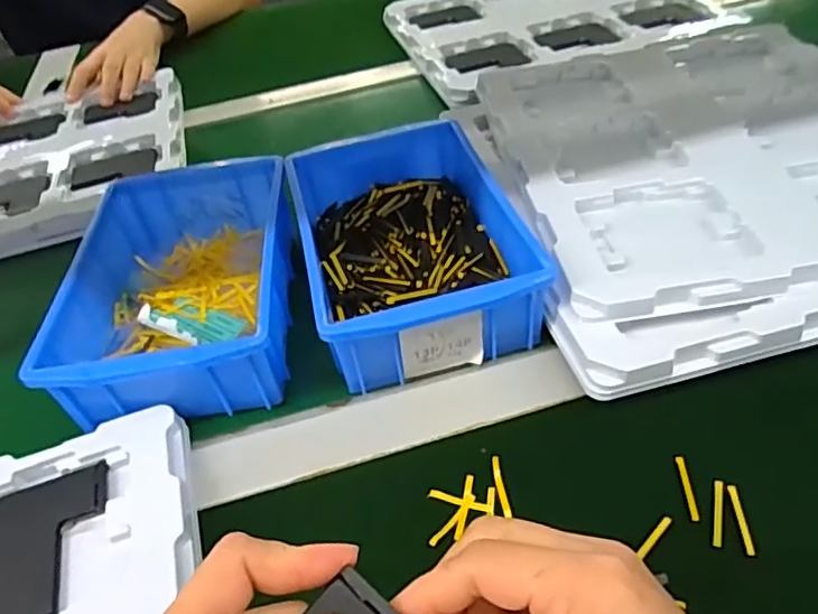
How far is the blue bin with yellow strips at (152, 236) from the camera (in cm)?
42.8
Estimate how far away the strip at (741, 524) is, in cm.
29.5
